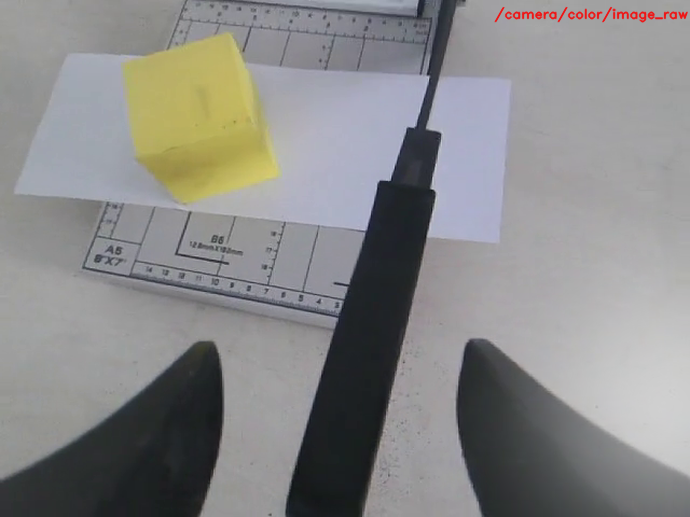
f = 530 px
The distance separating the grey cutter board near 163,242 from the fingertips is 0.212 meters.
